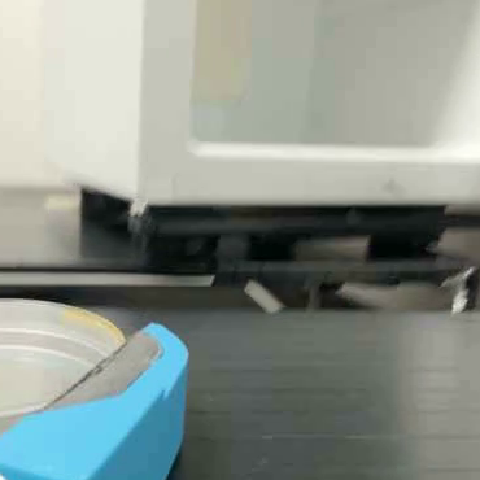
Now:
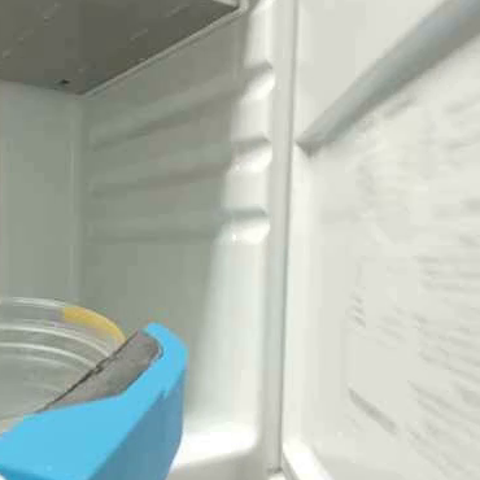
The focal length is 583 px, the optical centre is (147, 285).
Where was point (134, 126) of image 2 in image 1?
out of view
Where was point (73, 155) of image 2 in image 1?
out of view
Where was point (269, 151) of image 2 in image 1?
out of view
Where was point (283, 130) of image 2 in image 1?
out of view
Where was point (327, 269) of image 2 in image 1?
out of view
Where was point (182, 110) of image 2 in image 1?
out of view
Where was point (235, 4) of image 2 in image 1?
out of view
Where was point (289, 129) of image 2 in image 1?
out of view
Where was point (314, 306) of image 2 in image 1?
out of view
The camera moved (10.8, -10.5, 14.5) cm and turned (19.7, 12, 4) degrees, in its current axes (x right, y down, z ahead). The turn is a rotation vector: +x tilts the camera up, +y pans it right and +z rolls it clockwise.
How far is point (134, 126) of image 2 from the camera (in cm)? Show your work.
Match in image 1: out of view, so can't triangulate
Depth: about 46.8 cm
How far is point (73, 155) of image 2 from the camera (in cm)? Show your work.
Match in image 1: out of view, so can't triangulate
Depth: about 53.1 cm
